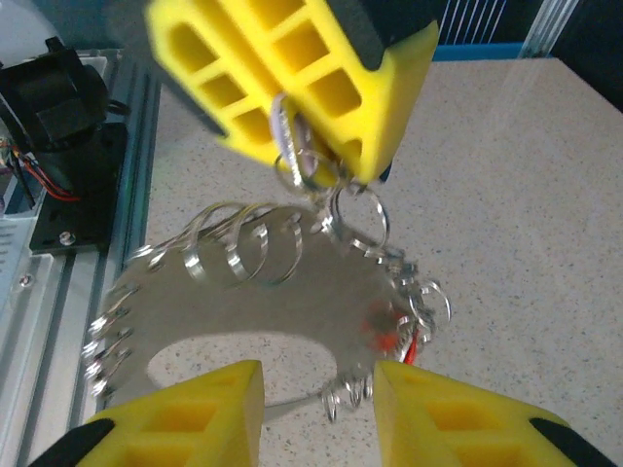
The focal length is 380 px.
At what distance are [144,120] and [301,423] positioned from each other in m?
0.429

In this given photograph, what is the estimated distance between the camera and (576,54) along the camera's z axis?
683mm

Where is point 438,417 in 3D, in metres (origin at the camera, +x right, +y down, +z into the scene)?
(0.024, 0.034, 0.072)

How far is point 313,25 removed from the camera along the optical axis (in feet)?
0.248

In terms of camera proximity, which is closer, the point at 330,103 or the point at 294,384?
the point at 330,103

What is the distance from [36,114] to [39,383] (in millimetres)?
215

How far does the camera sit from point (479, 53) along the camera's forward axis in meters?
0.725

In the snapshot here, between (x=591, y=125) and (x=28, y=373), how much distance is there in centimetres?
74.9

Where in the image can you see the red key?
(389, 334)

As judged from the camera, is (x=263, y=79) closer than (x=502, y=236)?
Yes

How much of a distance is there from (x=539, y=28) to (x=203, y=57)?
0.846 metres

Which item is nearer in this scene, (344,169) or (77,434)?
(77,434)

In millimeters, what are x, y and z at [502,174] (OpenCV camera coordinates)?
(241, -80, 481)

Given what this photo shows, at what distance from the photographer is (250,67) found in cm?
8.5

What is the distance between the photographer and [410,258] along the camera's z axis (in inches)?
15.37

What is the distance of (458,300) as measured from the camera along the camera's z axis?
36.3 cm

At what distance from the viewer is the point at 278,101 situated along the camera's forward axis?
0.284ft

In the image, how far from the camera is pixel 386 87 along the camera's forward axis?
3.05 inches
